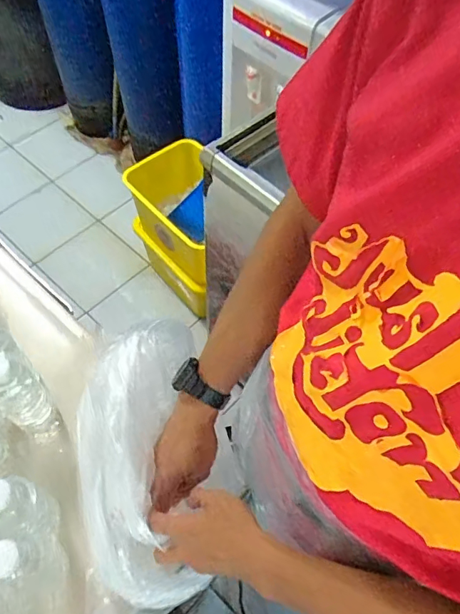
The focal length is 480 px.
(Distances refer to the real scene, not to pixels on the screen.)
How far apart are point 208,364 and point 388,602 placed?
0.280 meters

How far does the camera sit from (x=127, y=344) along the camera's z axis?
58.4 centimetres

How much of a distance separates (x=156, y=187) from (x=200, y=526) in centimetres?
122.1

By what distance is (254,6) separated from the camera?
106.7 centimetres

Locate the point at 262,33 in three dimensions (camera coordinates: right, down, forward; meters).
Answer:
(0.072, -0.612, 1.080)

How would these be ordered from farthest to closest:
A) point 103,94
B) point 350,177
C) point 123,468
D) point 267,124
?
point 103,94 → point 267,124 → point 123,468 → point 350,177

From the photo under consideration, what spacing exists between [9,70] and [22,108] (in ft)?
0.773

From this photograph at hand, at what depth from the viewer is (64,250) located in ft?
6.039

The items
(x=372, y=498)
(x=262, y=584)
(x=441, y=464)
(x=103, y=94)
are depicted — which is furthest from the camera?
(x=103, y=94)

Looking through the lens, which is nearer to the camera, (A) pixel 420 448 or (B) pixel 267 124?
(A) pixel 420 448

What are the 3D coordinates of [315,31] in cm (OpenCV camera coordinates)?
(17.6, -56.8, 99.8)

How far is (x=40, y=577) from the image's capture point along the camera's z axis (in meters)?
0.564

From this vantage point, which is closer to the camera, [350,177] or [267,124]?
[350,177]

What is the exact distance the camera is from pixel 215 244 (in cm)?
105.3

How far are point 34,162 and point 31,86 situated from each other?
0.453 m

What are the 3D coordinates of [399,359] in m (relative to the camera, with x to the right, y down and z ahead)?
(0.094, 0.029, 0.264)

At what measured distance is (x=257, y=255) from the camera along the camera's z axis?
506 millimetres

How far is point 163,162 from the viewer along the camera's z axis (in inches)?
59.60

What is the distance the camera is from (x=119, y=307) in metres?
1.736

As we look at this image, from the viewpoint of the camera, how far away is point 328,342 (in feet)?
1.185

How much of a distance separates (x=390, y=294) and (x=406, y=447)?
0.312 ft

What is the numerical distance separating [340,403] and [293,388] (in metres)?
0.067
